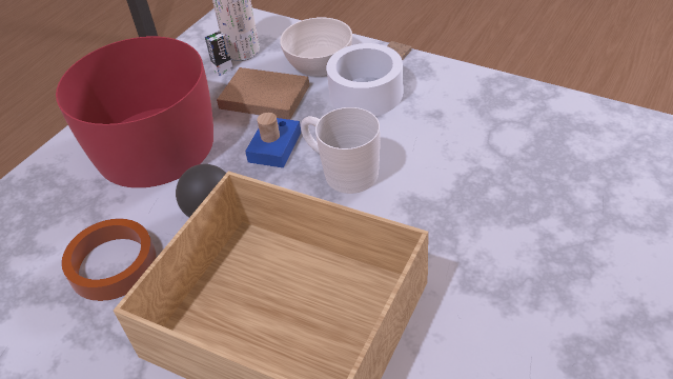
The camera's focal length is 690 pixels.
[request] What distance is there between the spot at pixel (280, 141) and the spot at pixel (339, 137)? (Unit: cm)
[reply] 7.8
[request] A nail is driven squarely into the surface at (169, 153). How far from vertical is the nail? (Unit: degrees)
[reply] 84
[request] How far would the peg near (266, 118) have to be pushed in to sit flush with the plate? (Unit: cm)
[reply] 2.9
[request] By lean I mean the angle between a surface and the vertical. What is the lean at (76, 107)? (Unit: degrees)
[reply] 4
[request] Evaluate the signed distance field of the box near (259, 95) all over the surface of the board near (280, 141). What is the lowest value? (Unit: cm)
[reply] 2.1
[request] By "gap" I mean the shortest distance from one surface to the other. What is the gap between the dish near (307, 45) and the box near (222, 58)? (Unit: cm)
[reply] 7.6
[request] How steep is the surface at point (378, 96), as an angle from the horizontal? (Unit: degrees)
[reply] 90
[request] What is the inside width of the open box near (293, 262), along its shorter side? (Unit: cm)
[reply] 18.6
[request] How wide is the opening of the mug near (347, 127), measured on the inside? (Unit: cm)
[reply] 7.1
